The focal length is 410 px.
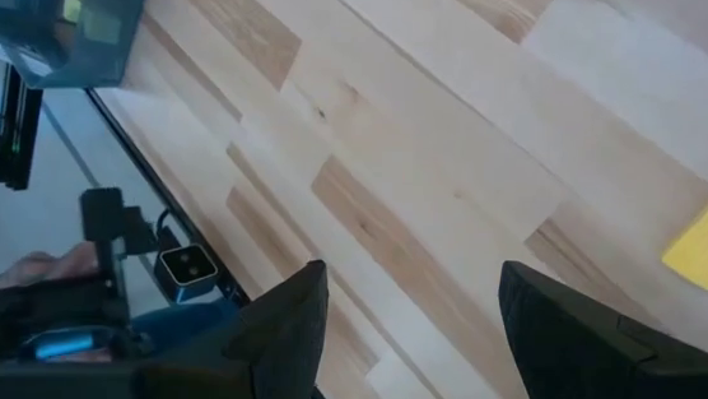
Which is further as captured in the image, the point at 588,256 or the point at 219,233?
the point at 219,233

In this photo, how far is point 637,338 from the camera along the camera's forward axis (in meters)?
0.06

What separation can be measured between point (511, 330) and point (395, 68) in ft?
0.75

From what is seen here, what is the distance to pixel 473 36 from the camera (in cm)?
25.4

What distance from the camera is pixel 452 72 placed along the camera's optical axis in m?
0.26

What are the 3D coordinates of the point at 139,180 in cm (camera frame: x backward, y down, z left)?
(-50.6, -2.3, 25.6)

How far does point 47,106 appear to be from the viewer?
24.85 inches

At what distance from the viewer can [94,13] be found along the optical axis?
428mm

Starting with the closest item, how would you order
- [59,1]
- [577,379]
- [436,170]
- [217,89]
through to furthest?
[577,379] < [436,170] < [217,89] < [59,1]

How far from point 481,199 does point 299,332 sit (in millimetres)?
207

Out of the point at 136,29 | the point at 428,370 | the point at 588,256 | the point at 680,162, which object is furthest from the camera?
the point at 136,29

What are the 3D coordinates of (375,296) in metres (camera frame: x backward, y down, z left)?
(-0.322, 0.076, -0.017)

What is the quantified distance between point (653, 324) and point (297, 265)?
0.26 m

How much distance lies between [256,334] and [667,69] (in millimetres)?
234

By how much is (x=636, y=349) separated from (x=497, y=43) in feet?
0.74

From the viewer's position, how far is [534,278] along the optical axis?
91 millimetres

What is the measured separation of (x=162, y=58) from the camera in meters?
0.45

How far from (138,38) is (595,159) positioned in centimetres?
47.4

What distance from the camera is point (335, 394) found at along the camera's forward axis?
1.185 feet

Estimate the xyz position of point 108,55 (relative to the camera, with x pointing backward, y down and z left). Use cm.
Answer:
(-46.7, -15.7, 26.8)

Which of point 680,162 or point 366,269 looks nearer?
point 680,162

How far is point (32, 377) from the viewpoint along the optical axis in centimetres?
3.6
